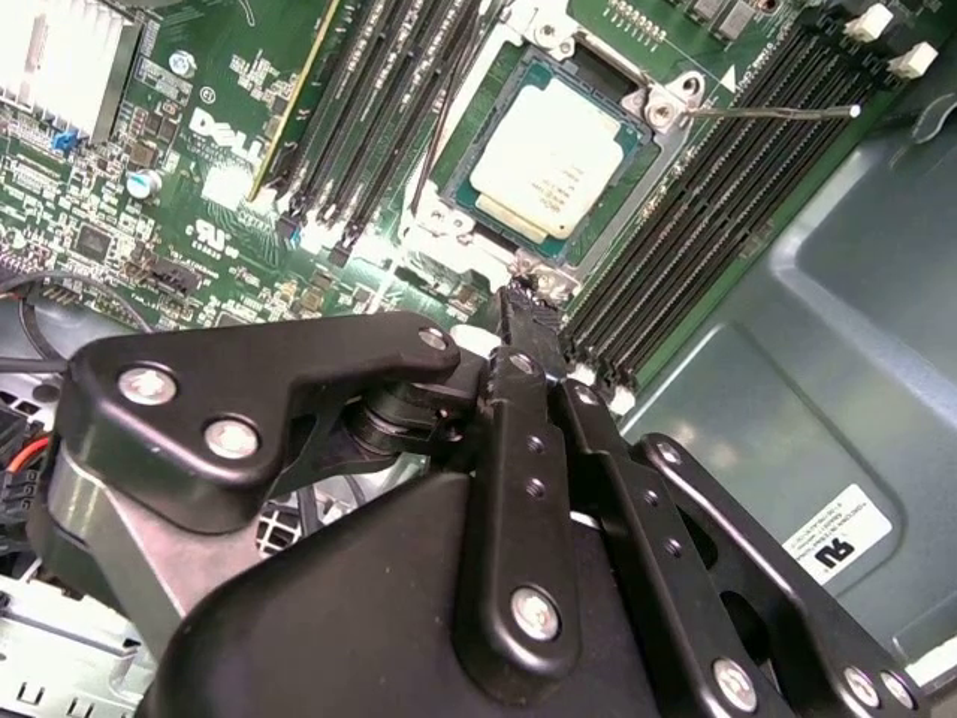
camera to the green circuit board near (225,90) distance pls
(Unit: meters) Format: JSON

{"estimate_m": 0.198}

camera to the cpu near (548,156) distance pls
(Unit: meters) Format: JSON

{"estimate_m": 0.202}

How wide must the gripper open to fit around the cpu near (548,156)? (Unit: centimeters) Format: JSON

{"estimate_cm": 4.3}

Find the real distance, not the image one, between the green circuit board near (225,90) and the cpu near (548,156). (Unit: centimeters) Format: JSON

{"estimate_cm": 11.2}

